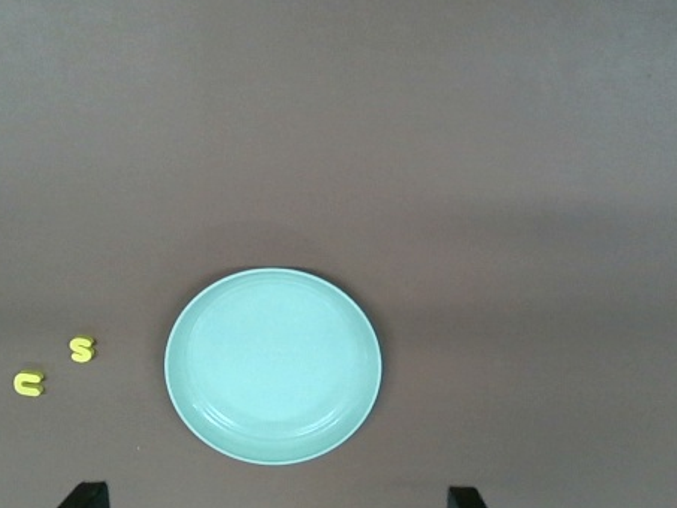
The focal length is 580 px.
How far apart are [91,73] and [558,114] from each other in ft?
1.287

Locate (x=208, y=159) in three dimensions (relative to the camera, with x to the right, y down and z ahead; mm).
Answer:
(-112, -81, 498)

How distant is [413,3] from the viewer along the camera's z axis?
1.569ft

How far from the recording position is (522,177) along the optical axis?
0.518m

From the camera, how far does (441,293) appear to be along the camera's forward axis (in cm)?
54.0

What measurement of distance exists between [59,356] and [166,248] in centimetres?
15.2

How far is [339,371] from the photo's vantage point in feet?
1.804

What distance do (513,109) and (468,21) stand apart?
8.1 cm

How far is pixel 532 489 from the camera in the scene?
59.9cm

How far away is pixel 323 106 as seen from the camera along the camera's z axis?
1.618ft

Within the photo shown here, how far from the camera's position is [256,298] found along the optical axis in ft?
1.728

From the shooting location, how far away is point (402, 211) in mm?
519

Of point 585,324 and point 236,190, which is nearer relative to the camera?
point 236,190

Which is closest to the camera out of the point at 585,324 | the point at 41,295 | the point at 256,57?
the point at 256,57

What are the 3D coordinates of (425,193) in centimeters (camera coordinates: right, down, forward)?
(7.6, -5.3, 51.6)

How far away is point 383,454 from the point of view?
1.901 ft

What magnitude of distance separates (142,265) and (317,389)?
0.201 metres

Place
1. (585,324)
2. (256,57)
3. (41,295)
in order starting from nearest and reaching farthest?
(256,57) → (41,295) → (585,324)

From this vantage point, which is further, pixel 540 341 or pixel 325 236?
pixel 540 341

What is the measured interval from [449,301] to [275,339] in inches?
6.54

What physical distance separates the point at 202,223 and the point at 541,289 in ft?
1.042

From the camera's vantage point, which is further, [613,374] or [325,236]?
[613,374]

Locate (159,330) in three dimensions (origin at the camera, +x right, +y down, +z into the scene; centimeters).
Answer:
(-16.8, 7.2, 53.4)
